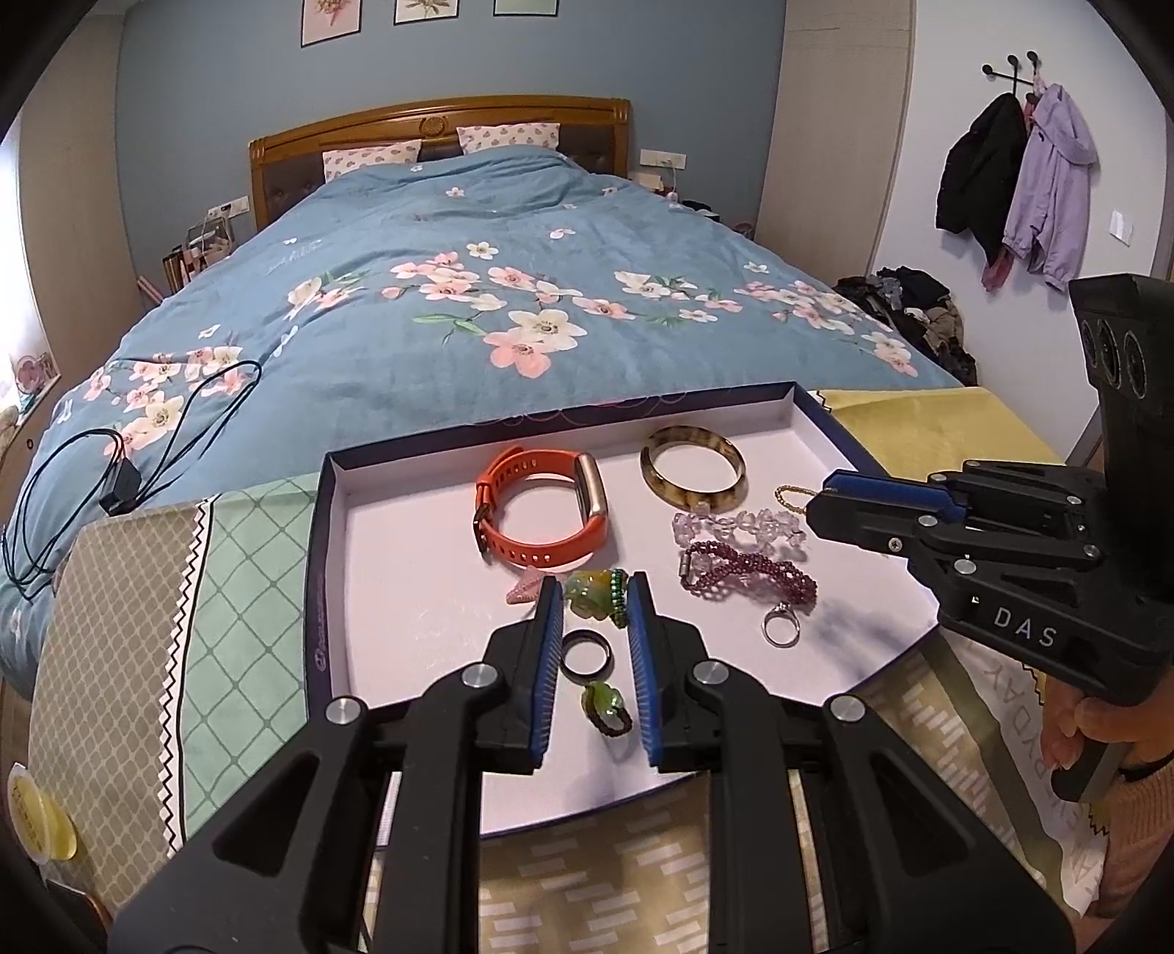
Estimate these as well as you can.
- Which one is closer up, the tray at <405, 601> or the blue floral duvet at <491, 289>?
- I'd say the tray.
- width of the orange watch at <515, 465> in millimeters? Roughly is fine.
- 60 mm, roughly.
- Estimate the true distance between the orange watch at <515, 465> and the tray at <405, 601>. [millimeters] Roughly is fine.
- Straight line: 90 mm.
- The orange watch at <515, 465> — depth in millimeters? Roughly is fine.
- 235 mm from the camera.
